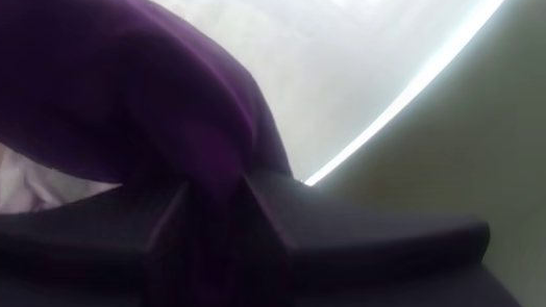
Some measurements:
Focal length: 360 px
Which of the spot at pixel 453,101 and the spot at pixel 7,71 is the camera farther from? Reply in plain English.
From the camera's viewpoint, the farther of the spot at pixel 453,101 and the spot at pixel 7,71 is the spot at pixel 453,101.
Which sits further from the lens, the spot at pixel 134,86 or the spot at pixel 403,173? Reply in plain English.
Of the spot at pixel 403,173 and the spot at pixel 134,86, the one farther from the camera is the spot at pixel 403,173.
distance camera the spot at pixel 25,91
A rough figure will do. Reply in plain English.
From the viewpoint of this photo, the spot at pixel 25,91 is 9 cm away.
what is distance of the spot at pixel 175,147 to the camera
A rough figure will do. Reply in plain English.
The camera sees the spot at pixel 175,147 at a depth of 9 cm.
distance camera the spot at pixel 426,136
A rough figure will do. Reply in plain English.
The spot at pixel 426,136 sits 51 cm from the camera.
